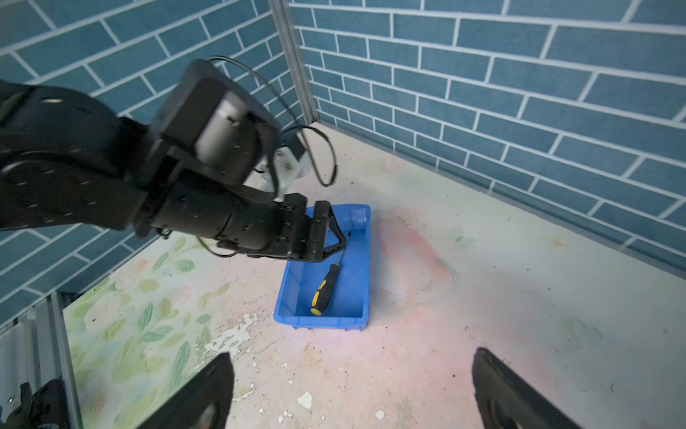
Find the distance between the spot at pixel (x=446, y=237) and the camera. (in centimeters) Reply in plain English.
Measured from the camera, the spot at pixel (x=446, y=237) is 45.3 cm away.

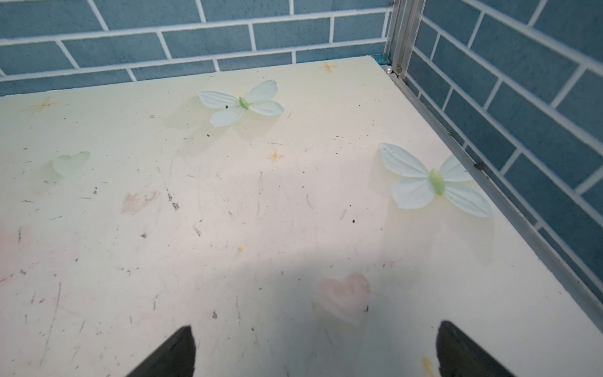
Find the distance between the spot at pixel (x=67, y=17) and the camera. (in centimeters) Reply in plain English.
Measured from the camera, the spot at pixel (x=67, y=17) is 31.5 cm away.

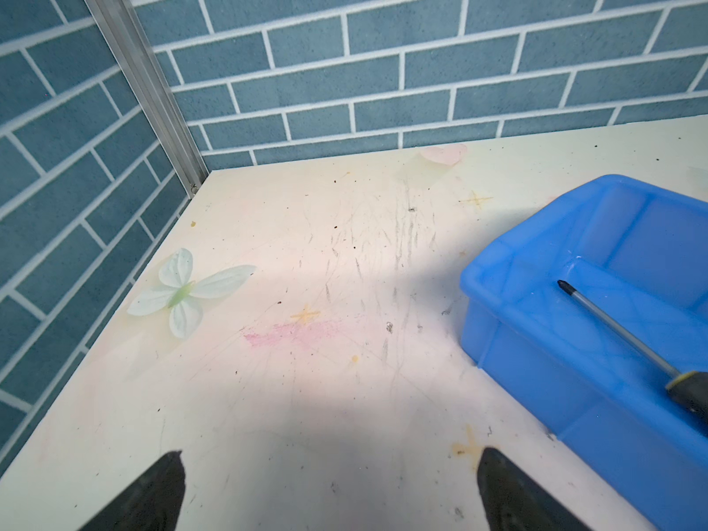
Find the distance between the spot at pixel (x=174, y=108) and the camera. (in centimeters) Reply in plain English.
Measured from the camera, the spot at pixel (x=174, y=108) is 40.6 cm away.

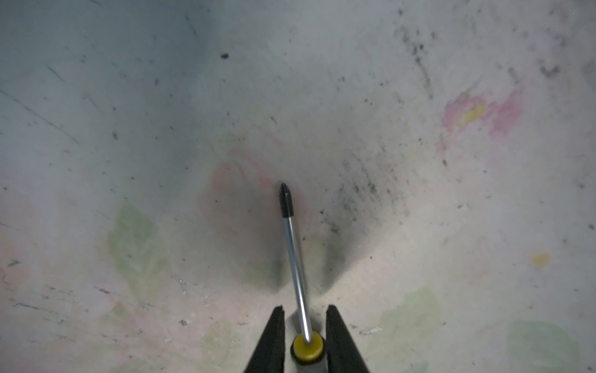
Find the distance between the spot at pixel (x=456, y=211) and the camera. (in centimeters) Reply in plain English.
Measured from the camera, the spot at pixel (x=456, y=211) is 9.0 cm away.

